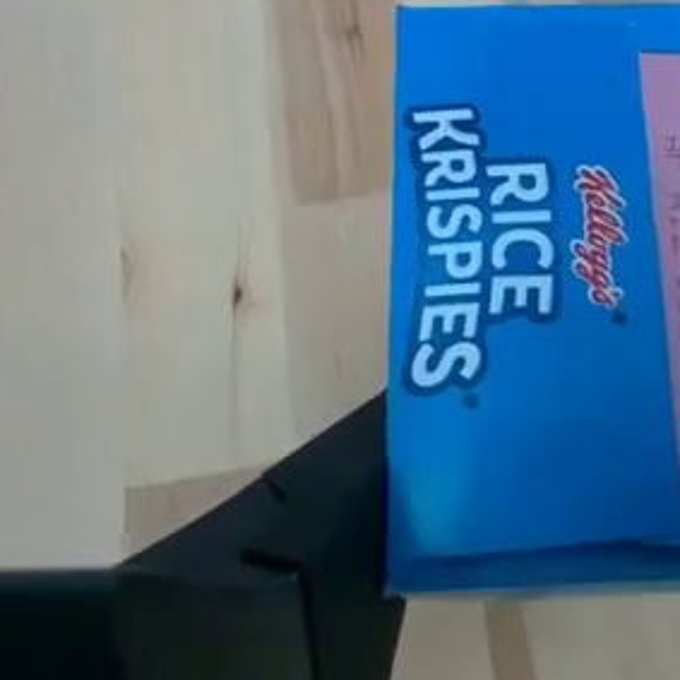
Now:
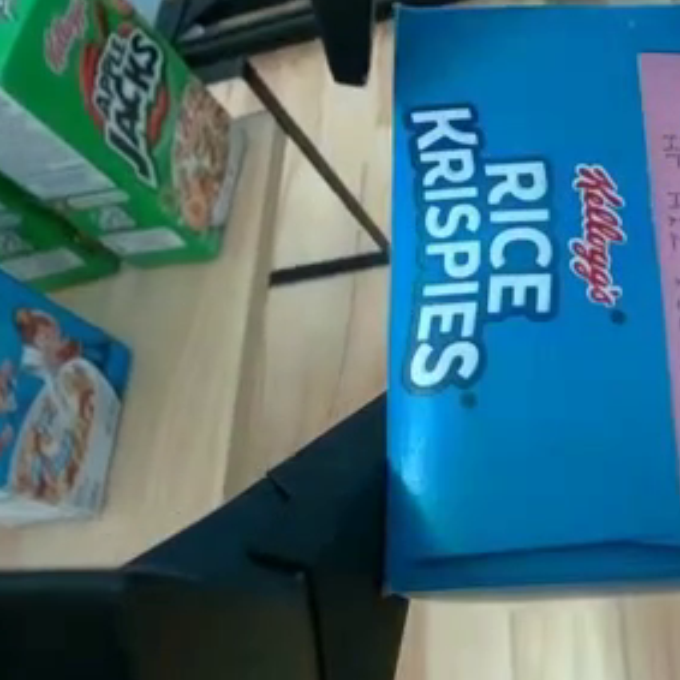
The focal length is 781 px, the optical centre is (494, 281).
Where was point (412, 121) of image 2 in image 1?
moved
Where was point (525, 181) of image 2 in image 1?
moved
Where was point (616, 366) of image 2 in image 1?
moved
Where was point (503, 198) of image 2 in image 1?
moved
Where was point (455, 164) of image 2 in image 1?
moved
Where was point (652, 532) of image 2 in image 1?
moved
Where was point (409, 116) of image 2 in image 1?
moved
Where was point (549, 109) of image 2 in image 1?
moved
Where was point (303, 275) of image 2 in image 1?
out of view
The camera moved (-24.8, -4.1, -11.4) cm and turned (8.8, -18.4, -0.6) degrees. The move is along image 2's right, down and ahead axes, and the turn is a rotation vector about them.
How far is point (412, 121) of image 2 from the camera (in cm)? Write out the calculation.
Same point in image 1: it moved, so can't triangulate
Estimated depth ~ 9.6 cm
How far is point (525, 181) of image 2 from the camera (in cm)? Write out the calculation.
Same point in image 1: it moved, so can't triangulate
Estimated depth ~ 9.2 cm
